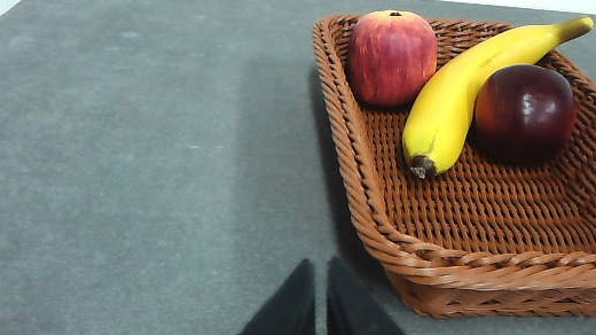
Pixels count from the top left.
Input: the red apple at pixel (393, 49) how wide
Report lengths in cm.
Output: 6.5 cm
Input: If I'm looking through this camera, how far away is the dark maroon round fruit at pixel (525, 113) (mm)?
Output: 332 mm
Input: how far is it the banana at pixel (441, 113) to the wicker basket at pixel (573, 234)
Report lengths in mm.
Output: 107 mm
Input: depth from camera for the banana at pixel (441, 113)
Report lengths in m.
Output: 0.339 m
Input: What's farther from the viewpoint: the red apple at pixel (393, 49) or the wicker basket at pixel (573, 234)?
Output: The red apple
